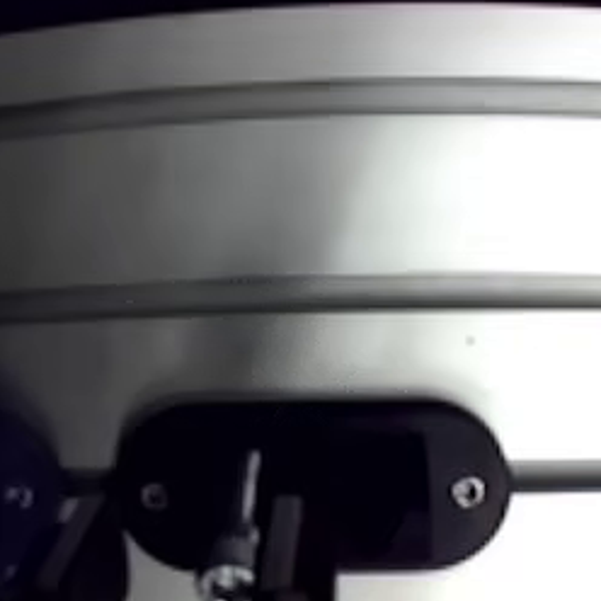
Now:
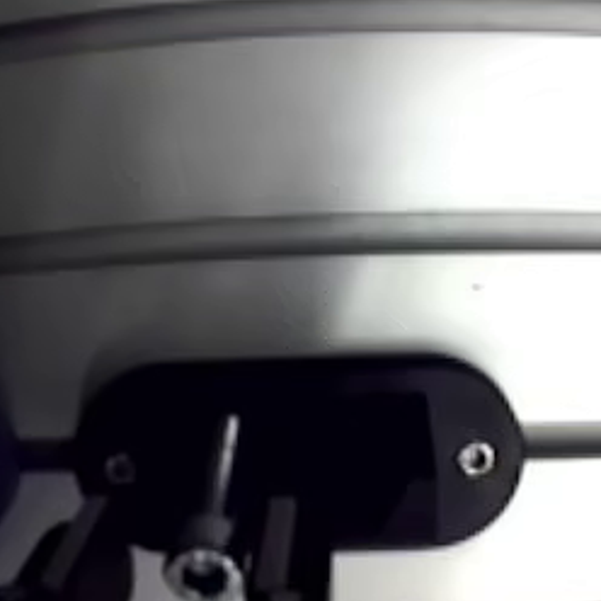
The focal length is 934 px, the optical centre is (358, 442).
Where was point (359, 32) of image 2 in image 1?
[370, 114]
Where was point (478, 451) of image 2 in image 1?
[470, 485]
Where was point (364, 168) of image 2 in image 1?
[371, 234]
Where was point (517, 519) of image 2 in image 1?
[505, 545]
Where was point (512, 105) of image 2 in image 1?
[503, 179]
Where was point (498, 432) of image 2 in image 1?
[488, 468]
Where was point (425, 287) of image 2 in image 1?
[425, 340]
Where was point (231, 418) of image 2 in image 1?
[253, 453]
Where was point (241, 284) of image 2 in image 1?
[262, 336]
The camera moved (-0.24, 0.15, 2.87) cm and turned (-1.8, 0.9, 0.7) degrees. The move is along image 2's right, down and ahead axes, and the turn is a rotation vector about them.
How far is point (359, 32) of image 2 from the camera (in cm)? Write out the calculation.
Match in image 1: (370, 114)
Lens distortion: too large to triangulate
Estimated depth ≈ 18.9 cm
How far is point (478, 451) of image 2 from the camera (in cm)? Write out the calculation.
Match in image 1: (470, 485)
Lens distortion: small
Corrected for the turn = (470, 485) rotated by (1.8, -0.9, -0.7) degrees = (455, 454)
Disparity in x = 455 - 478 = -23 px
Pixels from centre = 455 - 358 = 97 px
Depth = (focal length · move right - pixels from centre · move ahead) / disparity = (934 · (-0.24) - 97 · 2.87) / (-23) = (-224.16 - 278.39) / (-23) = -502.55 / (-23) = 21.9 cm
